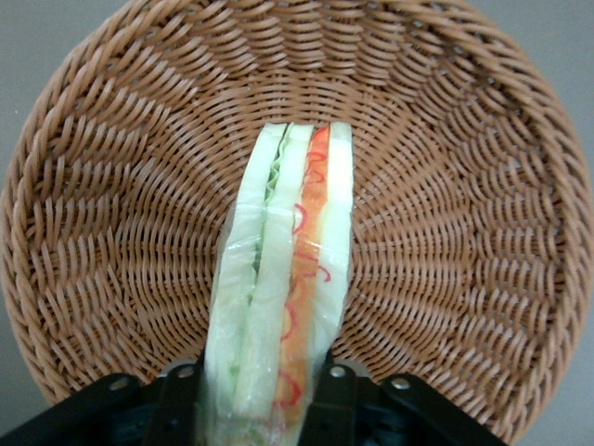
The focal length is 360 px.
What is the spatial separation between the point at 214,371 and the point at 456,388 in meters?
0.159

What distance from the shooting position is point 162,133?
20.9cm

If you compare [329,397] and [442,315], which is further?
[442,315]

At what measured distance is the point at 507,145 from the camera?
181 mm

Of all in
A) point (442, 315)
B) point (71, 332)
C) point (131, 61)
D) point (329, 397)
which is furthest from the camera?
point (442, 315)

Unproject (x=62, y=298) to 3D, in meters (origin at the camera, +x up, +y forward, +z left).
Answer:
(-0.038, 0.194, 0.129)

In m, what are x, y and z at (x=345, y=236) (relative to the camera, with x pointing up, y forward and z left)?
(-0.003, 0.139, -0.018)

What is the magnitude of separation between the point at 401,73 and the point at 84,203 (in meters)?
0.187

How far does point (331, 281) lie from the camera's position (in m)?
0.133

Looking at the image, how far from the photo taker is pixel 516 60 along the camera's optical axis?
0.160 m

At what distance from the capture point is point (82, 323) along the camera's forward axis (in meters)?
0.203

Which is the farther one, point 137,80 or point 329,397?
point 137,80

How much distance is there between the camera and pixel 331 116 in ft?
0.678

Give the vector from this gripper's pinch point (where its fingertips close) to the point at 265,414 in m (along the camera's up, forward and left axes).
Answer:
(-0.007, -0.049, -0.001)

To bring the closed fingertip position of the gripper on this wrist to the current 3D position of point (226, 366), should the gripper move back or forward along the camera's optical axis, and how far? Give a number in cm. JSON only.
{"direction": "back", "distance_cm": 4.5}

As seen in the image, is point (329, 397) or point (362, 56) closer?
point (329, 397)

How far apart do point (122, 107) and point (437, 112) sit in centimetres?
16.8

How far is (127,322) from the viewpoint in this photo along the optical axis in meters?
0.225

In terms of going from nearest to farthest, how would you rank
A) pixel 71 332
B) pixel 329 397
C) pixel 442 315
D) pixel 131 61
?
pixel 329 397, pixel 131 61, pixel 71 332, pixel 442 315

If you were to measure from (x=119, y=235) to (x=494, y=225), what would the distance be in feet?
0.729

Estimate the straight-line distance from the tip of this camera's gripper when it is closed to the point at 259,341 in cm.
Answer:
4.5

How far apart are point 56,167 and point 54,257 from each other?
0.049 m

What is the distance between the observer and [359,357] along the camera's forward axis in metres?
0.229

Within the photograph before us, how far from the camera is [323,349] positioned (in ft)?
0.427

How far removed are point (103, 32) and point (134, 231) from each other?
0.352 ft

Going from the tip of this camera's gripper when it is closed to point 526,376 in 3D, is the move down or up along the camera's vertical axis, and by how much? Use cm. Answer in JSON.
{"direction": "down", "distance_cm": 2.5}

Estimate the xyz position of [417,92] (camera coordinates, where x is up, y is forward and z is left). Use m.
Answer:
(0.074, 0.197, -0.065)
